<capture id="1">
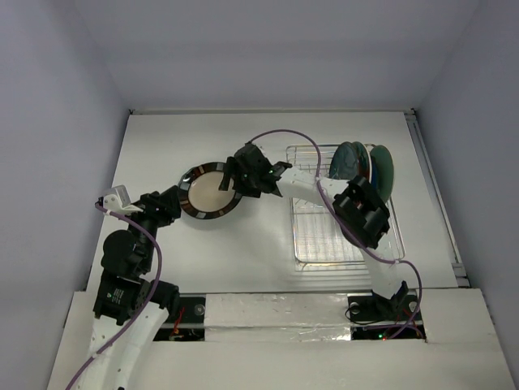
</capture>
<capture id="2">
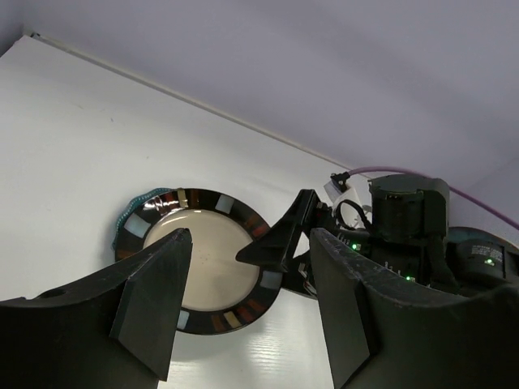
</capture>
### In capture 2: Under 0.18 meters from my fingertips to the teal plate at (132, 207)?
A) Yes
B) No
B) No

